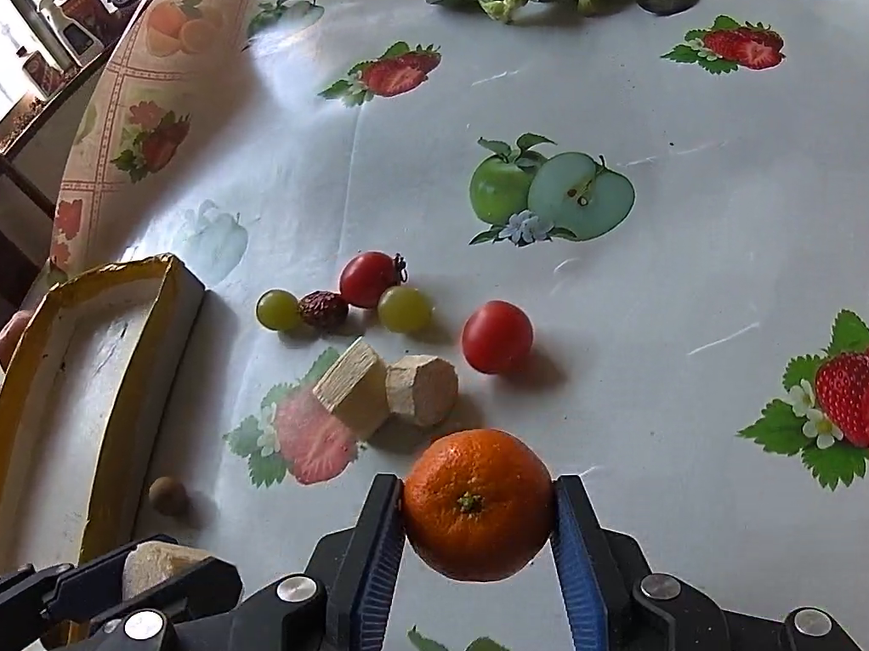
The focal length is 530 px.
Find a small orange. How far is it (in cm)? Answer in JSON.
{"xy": [476, 496], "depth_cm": 10.6}
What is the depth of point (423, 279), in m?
0.275
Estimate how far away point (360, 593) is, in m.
0.079
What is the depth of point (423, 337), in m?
0.257
